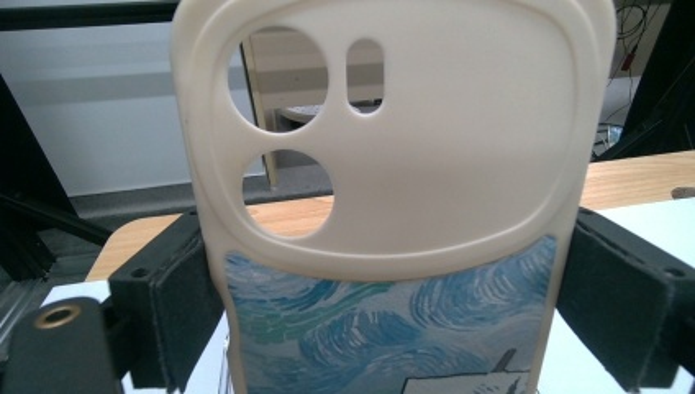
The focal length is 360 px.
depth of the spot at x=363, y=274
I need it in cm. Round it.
7
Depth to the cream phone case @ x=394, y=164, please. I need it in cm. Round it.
7
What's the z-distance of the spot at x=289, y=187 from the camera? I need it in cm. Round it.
148
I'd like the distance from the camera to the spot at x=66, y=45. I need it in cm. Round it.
103
